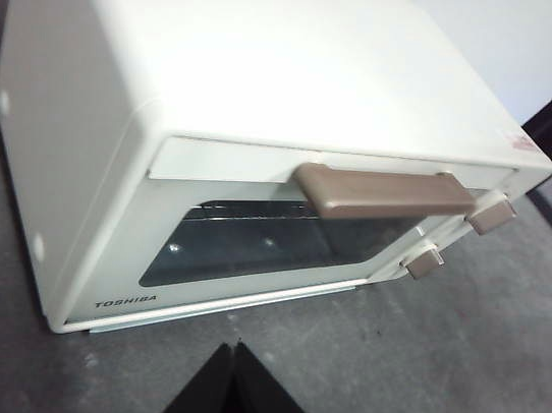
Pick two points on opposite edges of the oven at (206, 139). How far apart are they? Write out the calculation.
Real size ≈ 38.5 cm
Edges: (12, 173), (491, 91)
Apparent size = sqrt((491 - 12)^2 + (173 - 91)^2) = 486 px
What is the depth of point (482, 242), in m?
0.71
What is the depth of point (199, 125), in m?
0.17
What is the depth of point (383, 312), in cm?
49.6
